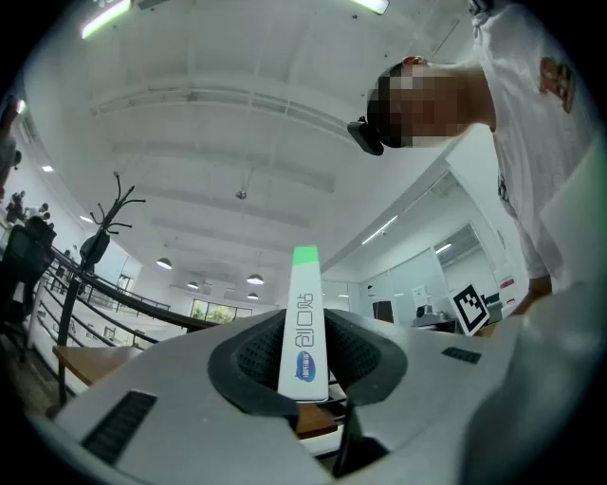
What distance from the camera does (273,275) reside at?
8.257 m

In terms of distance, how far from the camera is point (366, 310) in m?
4.711

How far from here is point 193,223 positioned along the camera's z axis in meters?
4.771

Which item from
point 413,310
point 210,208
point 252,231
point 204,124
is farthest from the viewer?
point 252,231

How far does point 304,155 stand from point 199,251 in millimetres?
6517

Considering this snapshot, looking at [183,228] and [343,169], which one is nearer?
[343,169]

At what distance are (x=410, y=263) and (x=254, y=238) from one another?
5519 mm

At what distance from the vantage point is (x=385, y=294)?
4.141 metres

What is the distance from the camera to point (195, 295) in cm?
741.5

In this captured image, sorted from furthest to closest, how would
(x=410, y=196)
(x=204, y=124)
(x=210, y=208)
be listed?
(x=210, y=208) → (x=204, y=124) → (x=410, y=196)

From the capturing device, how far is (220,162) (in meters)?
2.749

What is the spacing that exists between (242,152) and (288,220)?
2.505 m

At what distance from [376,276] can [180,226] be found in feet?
26.036

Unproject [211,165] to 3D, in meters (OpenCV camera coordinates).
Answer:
(-2.118, -1.799, 2.771)

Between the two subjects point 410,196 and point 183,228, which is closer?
point 410,196

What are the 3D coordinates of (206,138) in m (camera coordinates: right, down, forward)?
(-2.097, -2.252, 2.351)

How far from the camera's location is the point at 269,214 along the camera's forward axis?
452.0cm

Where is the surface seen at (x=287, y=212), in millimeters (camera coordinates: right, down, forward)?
(-488, -946, 4459)

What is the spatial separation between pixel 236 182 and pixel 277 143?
154.5 centimetres

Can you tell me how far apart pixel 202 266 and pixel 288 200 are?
260.69 inches

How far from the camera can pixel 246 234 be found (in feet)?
17.882

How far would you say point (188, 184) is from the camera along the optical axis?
333.8 cm

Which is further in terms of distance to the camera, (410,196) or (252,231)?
(252,231)
